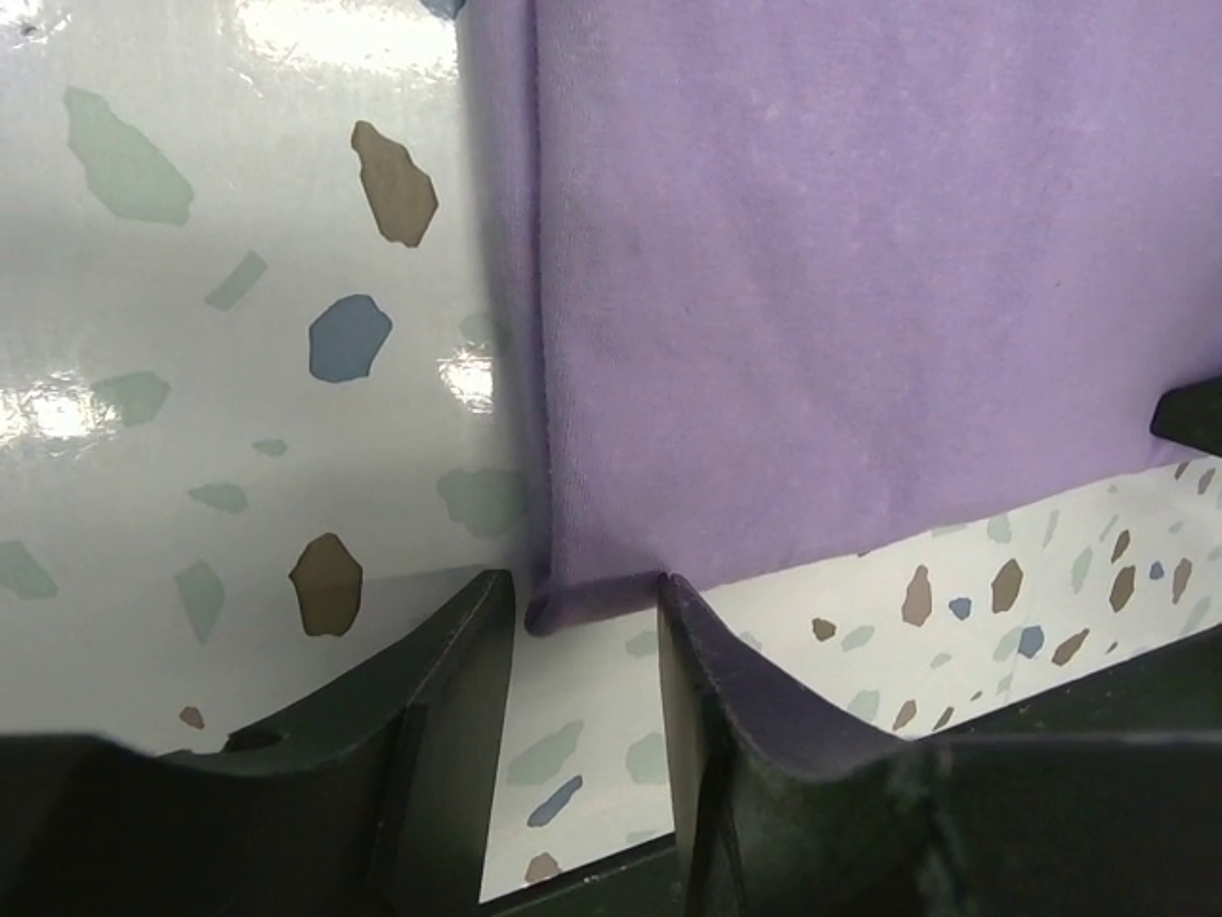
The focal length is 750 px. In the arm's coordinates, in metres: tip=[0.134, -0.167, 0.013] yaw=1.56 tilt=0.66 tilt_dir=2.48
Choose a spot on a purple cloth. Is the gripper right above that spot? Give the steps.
Purple cloth: pixel (863, 277)
Going straight down, the gripper lands at: (580, 586)
Gap right in the picture: about 0.065 m
Gap up in the picture: about 0.059 m
Picture right, in the arm's axes = (cos(yaw), sin(yaw)) = (cos(1.56), sin(1.56)) = (0.011, 1.000)
Picture up, in the arm's axes = (-sin(yaw), cos(yaw)) = (-1.000, 0.011)
Move = gap right * picture right + gap up * picture up = 0.065 * (0.011, 1.000) + 0.059 * (-1.000, 0.011) = (-0.058, 0.066) m
Goal = tip + move = (0.134, -0.167) + (-0.058, 0.066) = (0.076, -0.101) m
Length of the move = sqrt((-0.058)^2 + 0.066^2) = 0.088 m
Lined up (within 0.02 m)? 0.088 >= 0.02, so no
